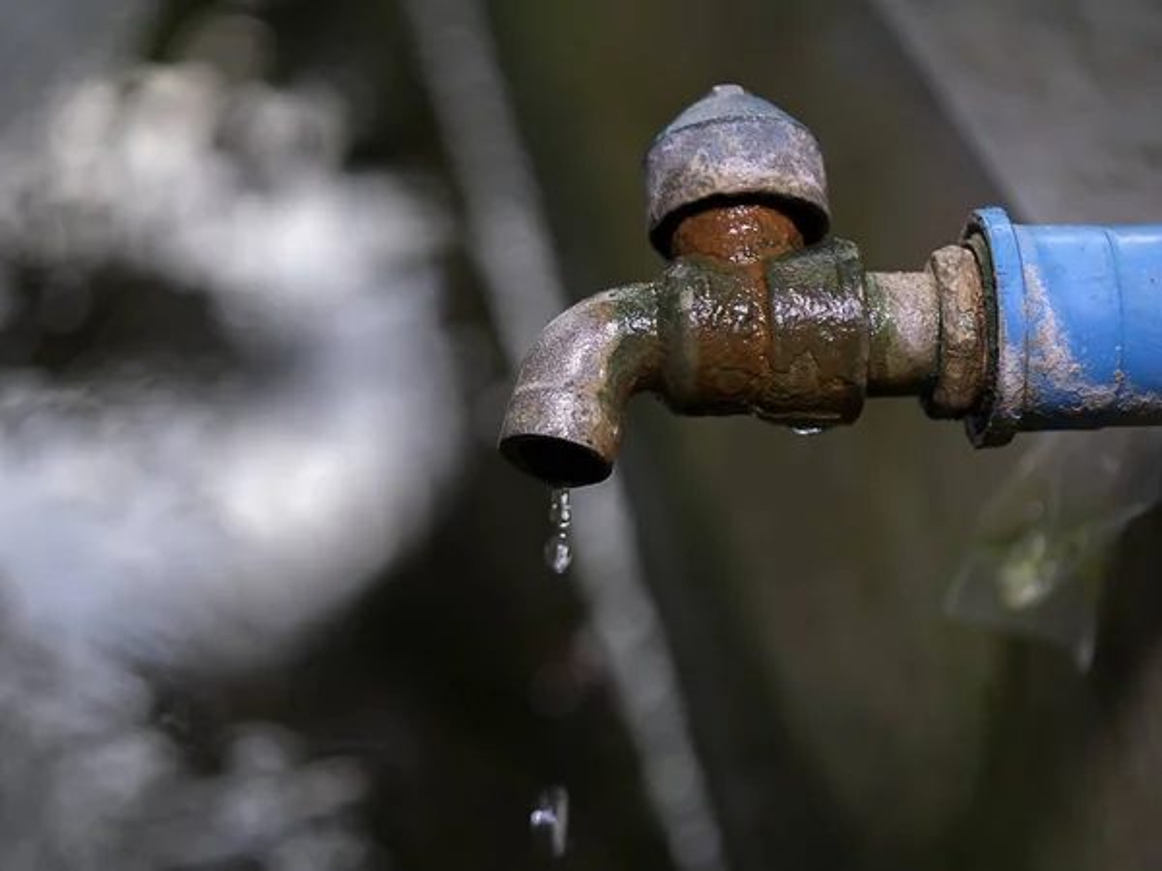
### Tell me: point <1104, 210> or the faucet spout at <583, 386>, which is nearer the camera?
The faucet spout at <583, 386>

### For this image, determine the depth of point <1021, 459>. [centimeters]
Roughly 30.9 centimeters

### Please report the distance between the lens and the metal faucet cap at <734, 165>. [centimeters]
Roughly 23.8 centimeters

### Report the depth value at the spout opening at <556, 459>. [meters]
Roughly 0.241 meters

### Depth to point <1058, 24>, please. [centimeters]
Roughly 31.5 centimeters

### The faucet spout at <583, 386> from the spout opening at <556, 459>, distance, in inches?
Roughly 0.6 inches

